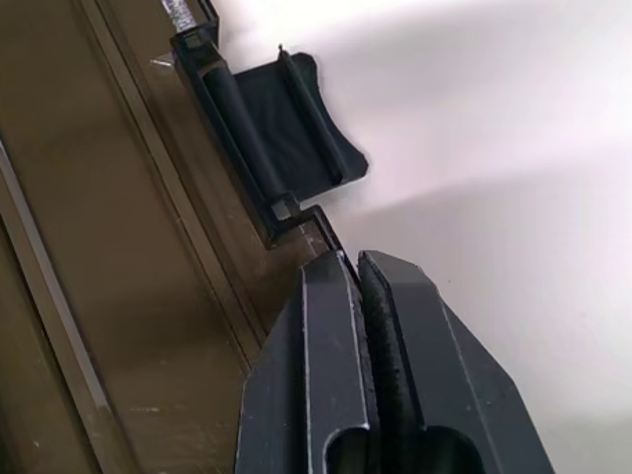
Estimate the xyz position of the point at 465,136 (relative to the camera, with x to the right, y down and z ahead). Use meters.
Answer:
(0.033, -0.023, 0.125)

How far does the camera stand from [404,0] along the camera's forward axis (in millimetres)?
134

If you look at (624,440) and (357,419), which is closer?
(357,419)

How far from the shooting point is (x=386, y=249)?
0.381 ft

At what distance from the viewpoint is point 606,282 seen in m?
0.118

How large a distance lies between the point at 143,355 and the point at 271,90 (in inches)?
2.26

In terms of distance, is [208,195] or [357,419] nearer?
[357,419]

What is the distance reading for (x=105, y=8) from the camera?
12.0cm

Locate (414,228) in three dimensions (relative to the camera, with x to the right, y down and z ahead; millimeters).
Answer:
(21, -2, 117)

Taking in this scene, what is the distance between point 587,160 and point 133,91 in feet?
0.330

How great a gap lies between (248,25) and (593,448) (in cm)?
11.5

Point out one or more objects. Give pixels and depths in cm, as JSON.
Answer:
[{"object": "dark latch", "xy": [289, 125], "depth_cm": 10.8}]

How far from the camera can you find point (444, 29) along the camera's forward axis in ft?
0.436

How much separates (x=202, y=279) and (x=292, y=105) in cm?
3.9

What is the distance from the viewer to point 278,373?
2.63 inches

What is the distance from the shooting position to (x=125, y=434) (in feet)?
0.307

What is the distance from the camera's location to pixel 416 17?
0.437ft
